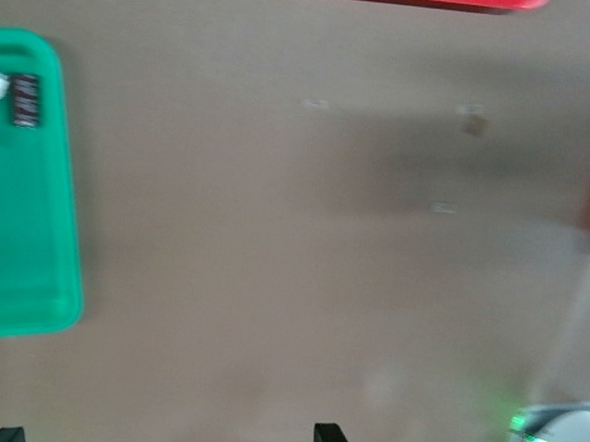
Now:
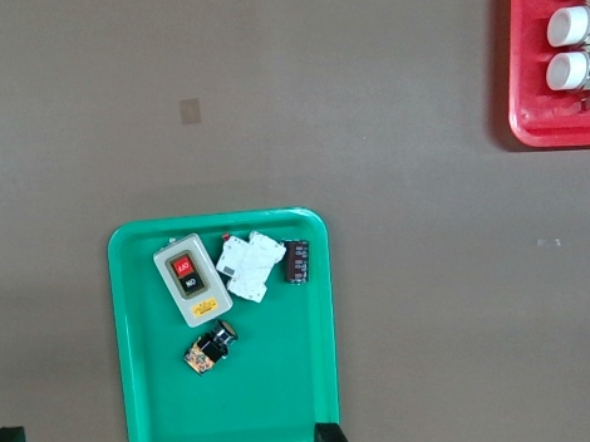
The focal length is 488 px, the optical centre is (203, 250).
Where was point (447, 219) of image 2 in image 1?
[209, 65]
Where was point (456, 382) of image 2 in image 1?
[209, 245]
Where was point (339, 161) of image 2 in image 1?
out of view
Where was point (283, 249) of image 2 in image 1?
[2, 82]
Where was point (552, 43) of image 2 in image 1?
out of view
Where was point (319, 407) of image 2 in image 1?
[60, 268]
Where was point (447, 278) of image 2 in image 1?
[205, 133]
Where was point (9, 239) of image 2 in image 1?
out of view
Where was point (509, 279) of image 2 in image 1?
[270, 140]
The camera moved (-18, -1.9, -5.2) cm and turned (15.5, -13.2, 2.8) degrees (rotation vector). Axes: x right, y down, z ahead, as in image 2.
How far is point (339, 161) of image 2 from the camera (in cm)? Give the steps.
Match in image 1: out of view, so can't triangulate
Estimated depth ≈ 60.1 cm
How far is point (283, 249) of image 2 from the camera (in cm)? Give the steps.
Match in image 1: (2, 82)
Lens distortion: small
Without the rotation = (2, 82) rotated by (-15.5, 13.2, -2.8) degrees = (127, 233)
Disparity in x = 127 - 283 = -156 px
Pixels from centre = 127 - 203 = -76 px
Depth = (focal length × move right - pixels from centre × move ahead) / disparity = (488 × (-18) - (-76) × (-5.2)) / (-156) = (-8784 - 395.2) / (-156) = -9179.2 / (-156) = 58.8 cm
